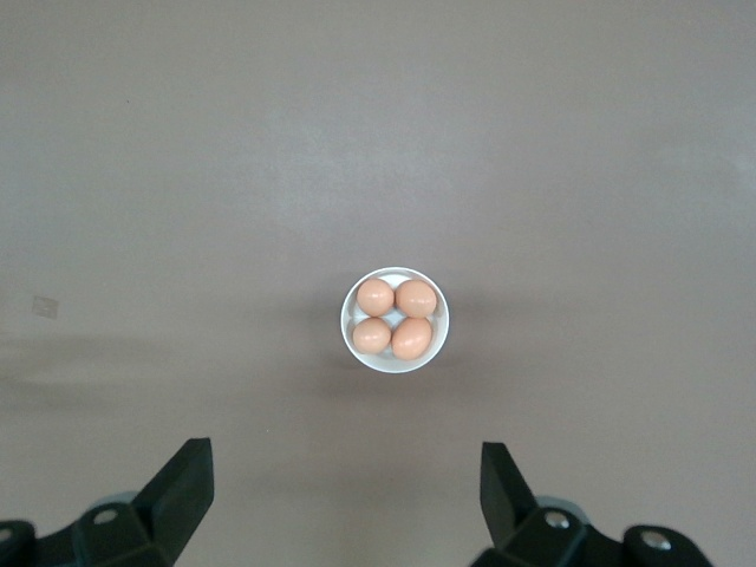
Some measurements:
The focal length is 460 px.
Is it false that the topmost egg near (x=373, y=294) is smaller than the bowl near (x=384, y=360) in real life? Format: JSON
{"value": "no"}

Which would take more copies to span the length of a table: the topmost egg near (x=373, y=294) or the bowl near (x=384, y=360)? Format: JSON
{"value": "the topmost egg"}

